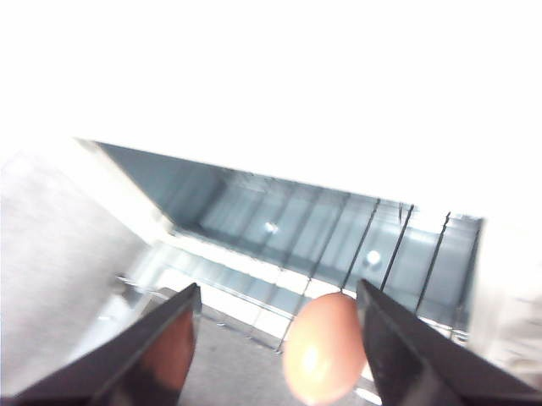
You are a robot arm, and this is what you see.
### Are my fingertips within 40 mm of the egg at 332,350? (yes/no)
yes

